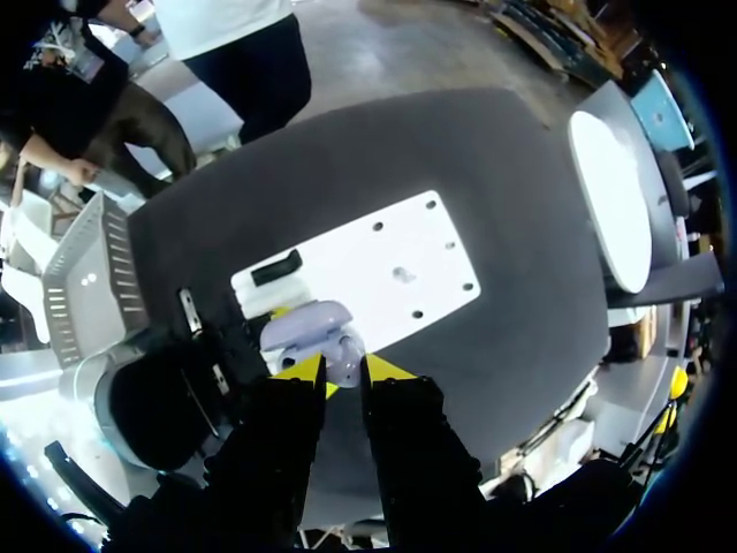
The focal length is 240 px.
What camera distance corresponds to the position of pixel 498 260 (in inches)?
12.41

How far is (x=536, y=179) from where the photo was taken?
335 millimetres

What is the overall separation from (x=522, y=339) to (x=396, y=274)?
9.35 inches

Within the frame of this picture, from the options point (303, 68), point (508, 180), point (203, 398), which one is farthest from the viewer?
point (303, 68)

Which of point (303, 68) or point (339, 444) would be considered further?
point (303, 68)

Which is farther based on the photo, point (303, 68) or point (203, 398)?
point (303, 68)

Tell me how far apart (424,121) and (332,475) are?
572 mm

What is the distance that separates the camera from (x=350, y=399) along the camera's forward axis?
28.6 cm

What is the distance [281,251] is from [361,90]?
4.112 feet

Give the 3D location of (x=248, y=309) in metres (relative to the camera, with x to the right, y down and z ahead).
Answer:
(-0.132, 0.050, 0.281)

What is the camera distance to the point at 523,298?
0.313 metres

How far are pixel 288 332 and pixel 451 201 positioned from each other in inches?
11.74

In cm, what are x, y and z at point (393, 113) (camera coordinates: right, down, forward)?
(6.2, -24.7, 32.7)

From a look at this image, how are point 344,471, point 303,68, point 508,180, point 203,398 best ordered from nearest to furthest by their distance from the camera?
point 203,398
point 344,471
point 508,180
point 303,68

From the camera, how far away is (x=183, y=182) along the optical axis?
0.296 m

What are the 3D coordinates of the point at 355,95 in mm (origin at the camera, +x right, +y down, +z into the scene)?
(5, -945, 1079)

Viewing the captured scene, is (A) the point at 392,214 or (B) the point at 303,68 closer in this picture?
(A) the point at 392,214

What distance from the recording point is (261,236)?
0.974 ft

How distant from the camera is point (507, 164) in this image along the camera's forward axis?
1.092 feet

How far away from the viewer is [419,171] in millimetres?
320

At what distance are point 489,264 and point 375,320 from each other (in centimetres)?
18.4

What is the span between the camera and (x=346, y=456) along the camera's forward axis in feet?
0.904

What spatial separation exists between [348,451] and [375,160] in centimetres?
41.4
